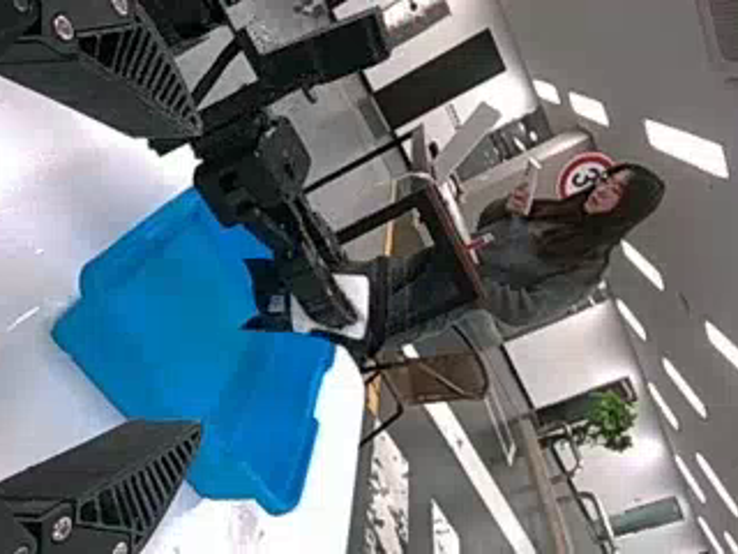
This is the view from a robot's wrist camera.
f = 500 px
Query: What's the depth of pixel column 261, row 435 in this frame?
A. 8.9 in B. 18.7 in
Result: B
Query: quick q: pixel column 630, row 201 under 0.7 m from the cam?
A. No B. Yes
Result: A
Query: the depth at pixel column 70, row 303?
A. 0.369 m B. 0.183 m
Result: A
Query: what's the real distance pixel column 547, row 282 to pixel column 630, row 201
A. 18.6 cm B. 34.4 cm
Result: B
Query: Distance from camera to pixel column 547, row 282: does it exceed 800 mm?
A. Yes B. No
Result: A
